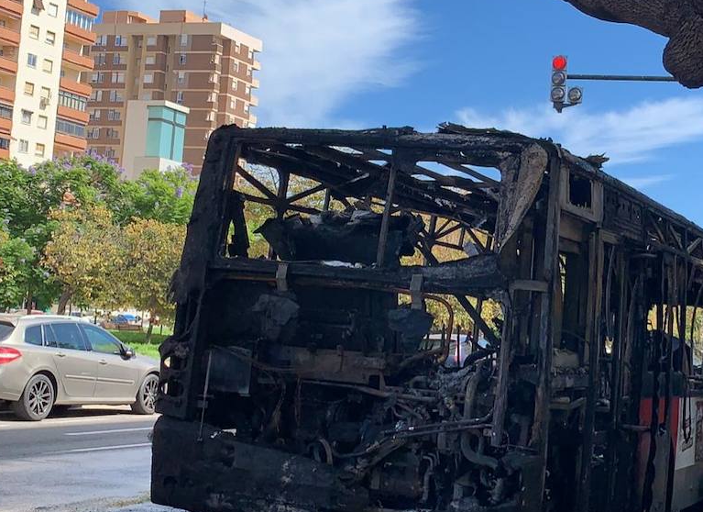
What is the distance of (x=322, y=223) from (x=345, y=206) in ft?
3.18

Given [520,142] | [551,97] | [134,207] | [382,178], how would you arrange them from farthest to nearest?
[134,207] → [551,97] → [382,178] → [520,142]

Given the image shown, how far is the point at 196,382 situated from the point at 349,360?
108 cm

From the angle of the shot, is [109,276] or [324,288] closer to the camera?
[324,288]

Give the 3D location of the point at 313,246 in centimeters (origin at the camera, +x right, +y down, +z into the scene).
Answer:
(-27, -7, 833)

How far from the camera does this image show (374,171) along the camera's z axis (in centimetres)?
861

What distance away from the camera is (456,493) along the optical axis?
7.02 m

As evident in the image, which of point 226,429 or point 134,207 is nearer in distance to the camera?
point 226,429

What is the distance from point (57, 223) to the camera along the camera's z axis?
5071cm

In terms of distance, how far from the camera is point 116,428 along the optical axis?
1810cm

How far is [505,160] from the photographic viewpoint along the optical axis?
7.32 meters

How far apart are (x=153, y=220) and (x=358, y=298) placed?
146 ft

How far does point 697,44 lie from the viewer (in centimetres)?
637

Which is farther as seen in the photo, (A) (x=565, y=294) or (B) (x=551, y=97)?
(B) (x=551, y=97)

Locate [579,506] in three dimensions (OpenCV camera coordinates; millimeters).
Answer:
(1448, 1588, 7603)

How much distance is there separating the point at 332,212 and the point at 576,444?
2382 mm

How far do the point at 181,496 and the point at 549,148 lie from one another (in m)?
3.21

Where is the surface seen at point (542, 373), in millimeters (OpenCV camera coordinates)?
(1124, 693, 7023)

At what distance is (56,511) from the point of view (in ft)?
31.9

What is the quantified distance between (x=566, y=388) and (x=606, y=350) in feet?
3.49

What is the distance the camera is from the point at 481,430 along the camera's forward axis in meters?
7.00

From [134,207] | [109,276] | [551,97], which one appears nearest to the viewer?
[551,97]

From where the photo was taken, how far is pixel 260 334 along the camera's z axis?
26.4 ft
